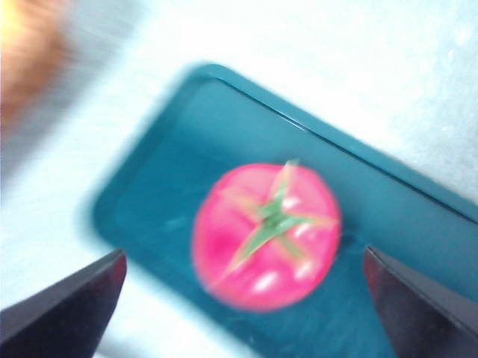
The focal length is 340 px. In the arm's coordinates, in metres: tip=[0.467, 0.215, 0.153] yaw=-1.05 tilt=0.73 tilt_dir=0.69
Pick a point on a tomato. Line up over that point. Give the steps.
Tomato: at (266, 236)
Where the gripper would land: (259, 269)
Gap right in the picture ≈ 0.004 m
Gap up in the picture ≈ 0.015 m
Picture right, in the arm's axes = (cos(yaw), sin(yaw)) = (cos(-1.05), sin(-1.05)) = (0.498, -0.867)
Picture up, in the arm's axes = (-sin(yaw), cos(yaw)) = (0.867, 0.498)
Move = gap right × picture right + gap up × picture up = 0.004 × (0.498, -0.867) + 0.015 × (0.867, 0.498) = (0.015, 0.004) m
New position = tip + move = (0.467, 0.215) + (0.015, 0.004) = (0.482, 0.219) m
Length of the move = √(0.015² + 0.004²) = 0.016 m
Lined up already (within 0.02 m)? 0.016 < 0.02, so yes
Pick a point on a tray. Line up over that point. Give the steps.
Tray: at (149, 186)
Where the gripper would land: (259, 269)
Gap right in the picture ≈ -0.087 m
Gap up in the picture ≈ 0.064 m
Picture right, in the arm's axes = (cos(yaw), sin(yaw)) = (cos(-1.05), sin(-1.05)) = (0.498, -0.867)
Picture up, in the arm's axes = (-sin(yaw), cos(yaw)) = (0.867, 0.498)
Move = gap right × picture right + gap up × picture up = -0.087 × (0.498, -0.867) + 0.064 × (0.867, 0.498) = (0.012, 0.107) m
New position = tip + move = (0.467, 0.215) + (0.012, 0.107) = (0.479, 0.322) m
Length of the move = √(0.012² + 0.107²) = 0.108 m
Lined up already (within 0.02 m)? 0.108 ≥ 0.02, so no
